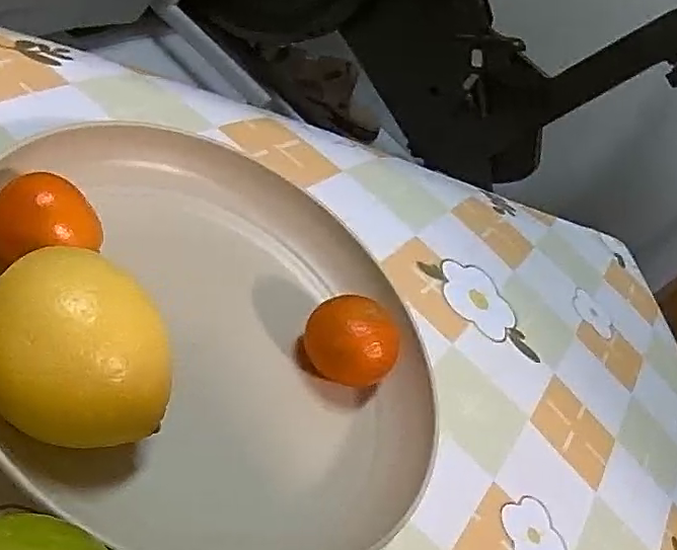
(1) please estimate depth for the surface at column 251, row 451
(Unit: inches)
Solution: 10.3 inches.
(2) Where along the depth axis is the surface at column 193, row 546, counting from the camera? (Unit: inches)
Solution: 8.7 inches.
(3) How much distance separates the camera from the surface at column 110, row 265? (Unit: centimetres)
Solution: 21.1 centimetres.
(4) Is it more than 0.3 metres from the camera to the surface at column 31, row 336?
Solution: No.
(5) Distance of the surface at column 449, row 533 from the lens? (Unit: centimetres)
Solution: 29.4 centimetres.
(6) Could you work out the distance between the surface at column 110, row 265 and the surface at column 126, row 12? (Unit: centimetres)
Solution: 113.5 centimetres.
